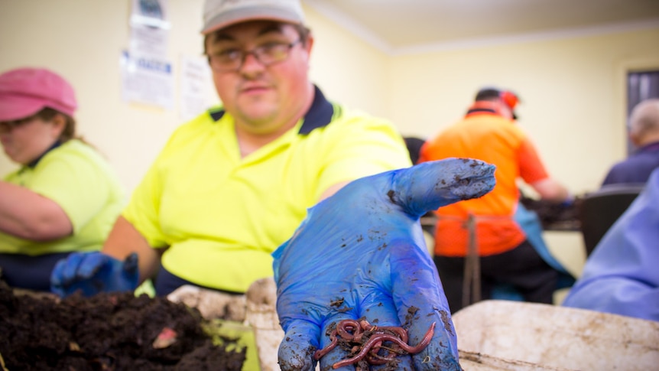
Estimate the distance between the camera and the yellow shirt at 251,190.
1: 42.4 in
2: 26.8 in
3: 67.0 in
1
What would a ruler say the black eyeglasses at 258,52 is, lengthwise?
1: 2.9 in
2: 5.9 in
2
